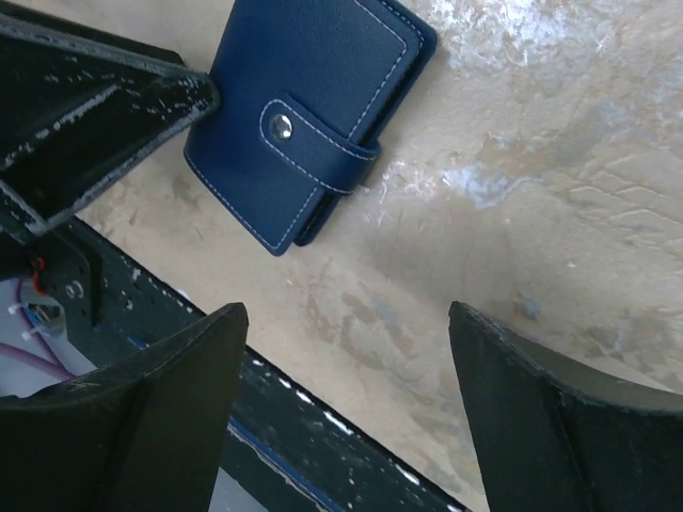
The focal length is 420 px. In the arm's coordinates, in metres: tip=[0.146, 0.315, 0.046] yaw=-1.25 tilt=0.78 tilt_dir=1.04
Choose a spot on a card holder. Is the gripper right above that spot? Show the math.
Card holder: pixel (312, 75)
Spot straight below the gripper: (392, 282)
Gap right in the picture ≈ -0.022 m
Gap up in the picture ≈ 0.080 m
Picture right, in the arm's axes = (cos(yaw), sin(yaw)) = (cos(-1.25), sin(-1.25)) = (0.315, -0.949)
Picture up, in the arm's axes = (-sin(yaw), cos(yaw)) = (0.949, 0.315)
Move = gap right × picture right + gap up × picture up = -0.022 × (0.315, -0.949) + 0.080 × (0.949, 0.315) = (0.069, 0.046) m
Goal = tip + move = (0.146, 0.315) + (0.069, 0.046) = (0.215, 0.361) m
Length of the move = √(0.069² + 0.046²) = 0.083 m
Lined up (within 0.02 m)? 0.083 ≥ 0.02, so no
